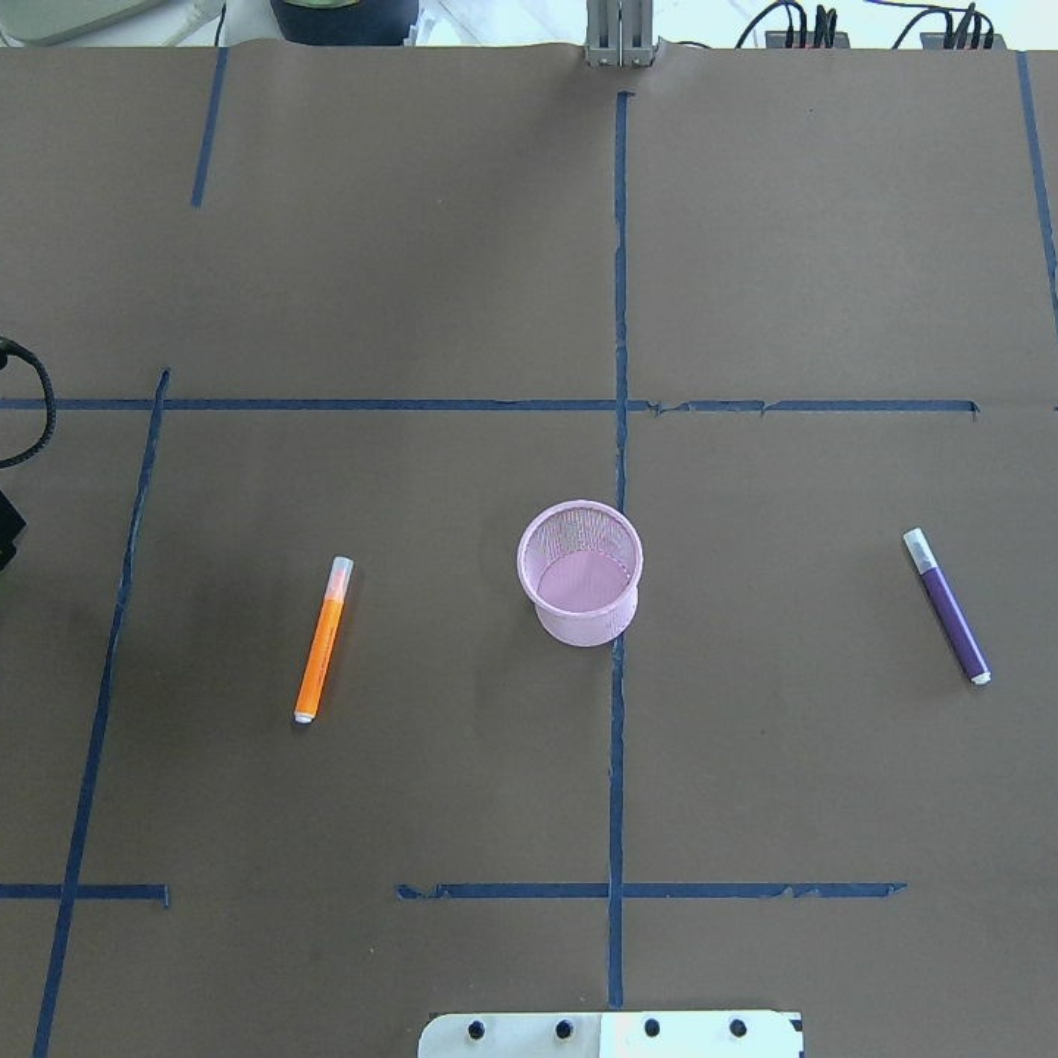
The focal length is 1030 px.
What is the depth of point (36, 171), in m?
0.980
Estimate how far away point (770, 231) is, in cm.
96.7
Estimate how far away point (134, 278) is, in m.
0.937
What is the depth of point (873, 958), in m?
0.740
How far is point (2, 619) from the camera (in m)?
0.823
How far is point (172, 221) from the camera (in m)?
0.966
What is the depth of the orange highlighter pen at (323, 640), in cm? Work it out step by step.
Edges: (301, 723), (345, 557)
True size ≈ 13.6 cm
Size in pixels = √((345 - 301)² + (723 - 557)²) = 172 px
Distance = focal length × true size / size in pixels = 1030 × 13.6 / 172 = 81.4 cm
